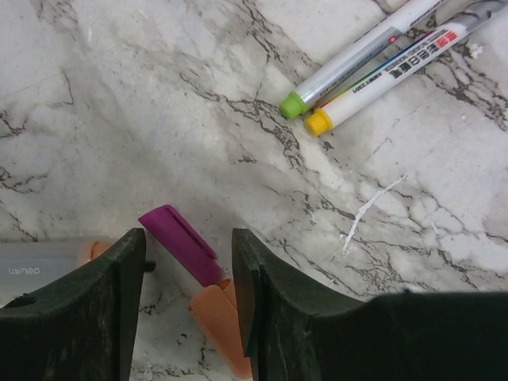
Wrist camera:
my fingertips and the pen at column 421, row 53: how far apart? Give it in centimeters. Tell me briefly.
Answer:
Estimated at 12.1 cm.
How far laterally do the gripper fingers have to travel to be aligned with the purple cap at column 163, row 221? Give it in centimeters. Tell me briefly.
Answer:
Close to 1.1 cm left.
